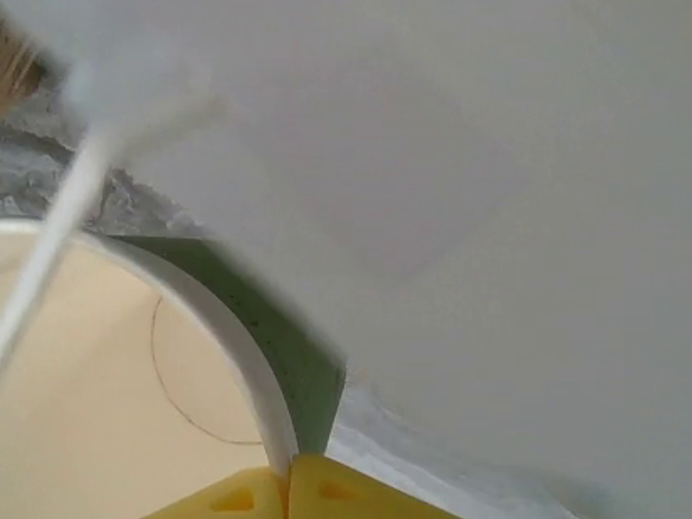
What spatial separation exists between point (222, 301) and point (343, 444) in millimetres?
208

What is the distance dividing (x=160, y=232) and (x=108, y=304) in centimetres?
16.8

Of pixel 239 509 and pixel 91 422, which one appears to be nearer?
pixel 239 509

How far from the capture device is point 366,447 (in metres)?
0.29

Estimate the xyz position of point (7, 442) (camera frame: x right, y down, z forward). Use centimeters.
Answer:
(-7.4, 4.0, 13.6)

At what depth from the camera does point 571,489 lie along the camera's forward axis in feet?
0.89

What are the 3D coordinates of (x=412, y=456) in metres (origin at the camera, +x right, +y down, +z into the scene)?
(0.028, 0.083, 0.284)

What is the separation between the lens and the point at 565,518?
10.67 inches

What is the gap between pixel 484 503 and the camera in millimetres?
278

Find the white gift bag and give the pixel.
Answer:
(408, 96)

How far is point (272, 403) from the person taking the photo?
0.09 m

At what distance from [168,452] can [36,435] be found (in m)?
0.04

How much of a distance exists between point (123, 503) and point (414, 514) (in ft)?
0.33

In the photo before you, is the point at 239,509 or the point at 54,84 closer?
the point at 239,509

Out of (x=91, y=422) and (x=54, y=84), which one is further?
(x=54, y=84)

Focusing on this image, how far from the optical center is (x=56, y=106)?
1.085 feet

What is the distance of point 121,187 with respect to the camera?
12.62 inches

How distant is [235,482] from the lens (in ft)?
0.27
